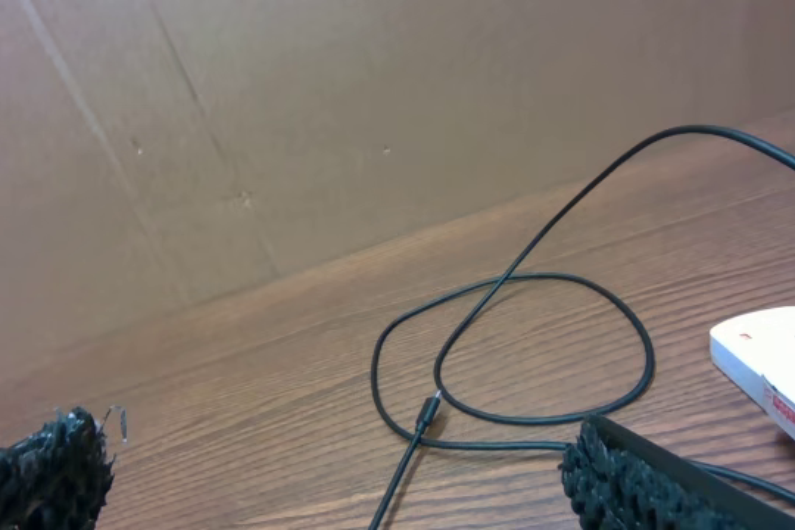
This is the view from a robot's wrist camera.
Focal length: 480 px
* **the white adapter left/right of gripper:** right
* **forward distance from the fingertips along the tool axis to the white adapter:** 15.5 centimetres
